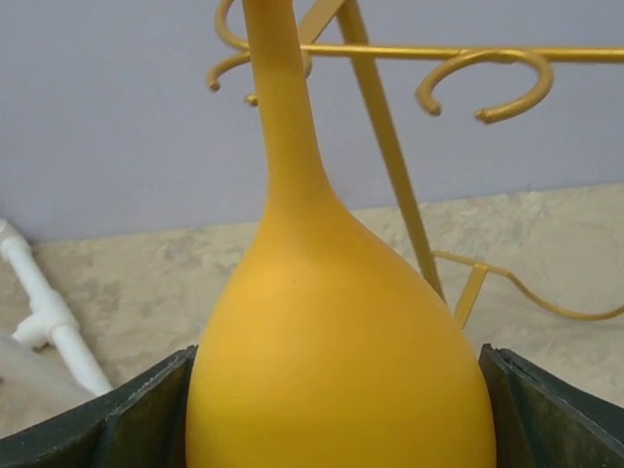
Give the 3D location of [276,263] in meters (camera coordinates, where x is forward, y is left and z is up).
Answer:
(0.102, 0.006, -0.005)

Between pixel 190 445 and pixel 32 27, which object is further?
pixel 32 27

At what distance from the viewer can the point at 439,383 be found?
98 millimetres

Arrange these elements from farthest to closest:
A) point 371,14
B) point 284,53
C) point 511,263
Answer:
point 511,263
point 371,14
point 284,53

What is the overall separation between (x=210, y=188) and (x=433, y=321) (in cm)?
54.2

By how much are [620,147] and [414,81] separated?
20.4cm

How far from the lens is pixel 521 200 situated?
0.538 metres

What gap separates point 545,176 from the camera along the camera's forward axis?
528mm

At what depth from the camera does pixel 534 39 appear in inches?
16.91

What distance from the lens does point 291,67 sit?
0.304 feet

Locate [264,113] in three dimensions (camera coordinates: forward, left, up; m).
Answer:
(0.097, 0.008, 0.021)

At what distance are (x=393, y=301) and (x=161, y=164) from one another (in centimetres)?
54.5

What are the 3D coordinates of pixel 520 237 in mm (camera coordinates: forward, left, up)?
(509, -199, -3)

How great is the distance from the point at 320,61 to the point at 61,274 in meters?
0.429

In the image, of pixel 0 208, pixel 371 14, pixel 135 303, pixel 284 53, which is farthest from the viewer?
pixel 0 208

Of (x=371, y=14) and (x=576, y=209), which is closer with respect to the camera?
(x=371, y=14)

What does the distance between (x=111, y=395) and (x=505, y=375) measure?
8.0 centimetres

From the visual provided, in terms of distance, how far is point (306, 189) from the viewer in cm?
10.0

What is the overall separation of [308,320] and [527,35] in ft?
1.359

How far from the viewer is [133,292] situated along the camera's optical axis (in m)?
0.630

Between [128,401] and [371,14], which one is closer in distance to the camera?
[128,401]

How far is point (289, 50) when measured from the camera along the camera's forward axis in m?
0.091

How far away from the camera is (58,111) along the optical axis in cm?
58.0
